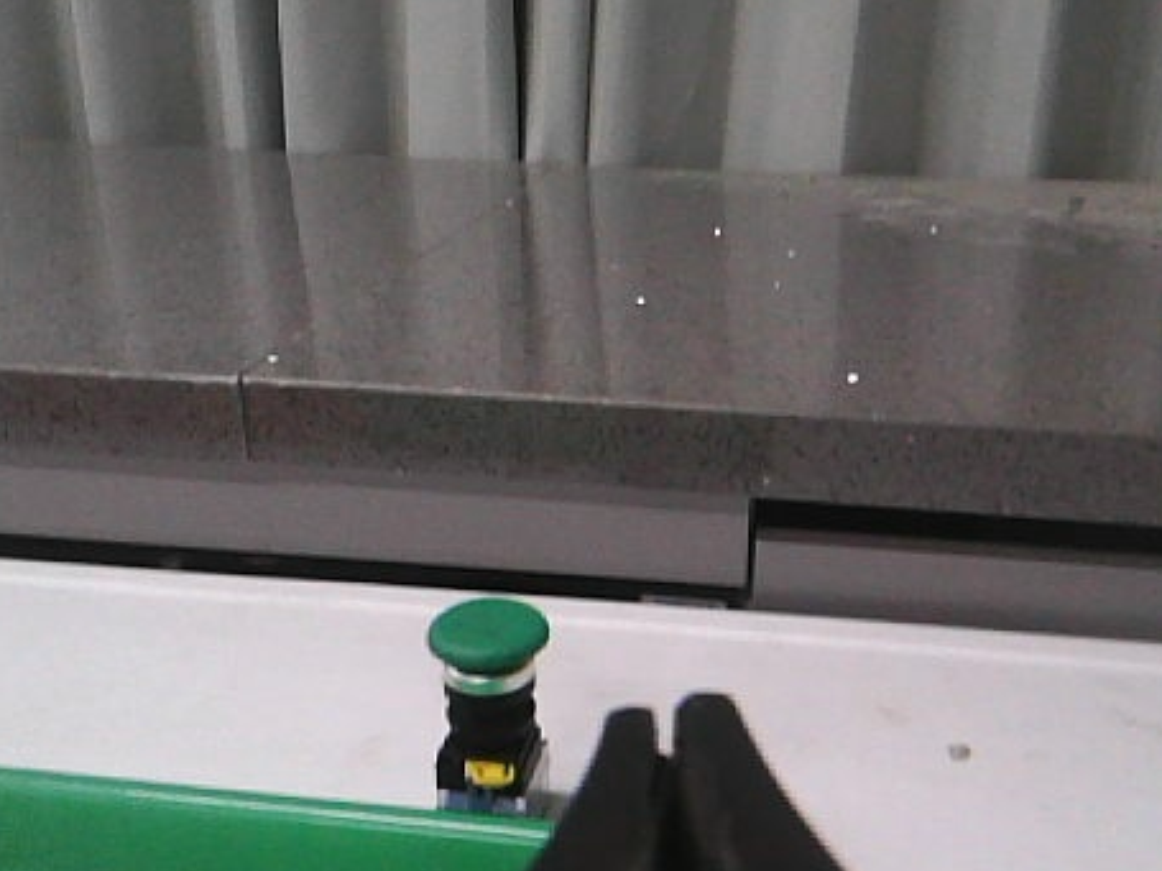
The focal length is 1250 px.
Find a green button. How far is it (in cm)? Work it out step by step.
Pixel: (489, 634)
Edge pixels: (430, 636), (547, 636)
Size in pixels = 547 - 430 = 117 px
Physical size ≈ 3.6 cm
Depth = focal length × physical size / size in pixels = 1250 × 3.6 / 117 = 38.5 cm
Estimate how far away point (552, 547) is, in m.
0.58
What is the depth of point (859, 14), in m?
1.11
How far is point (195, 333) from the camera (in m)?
0.61
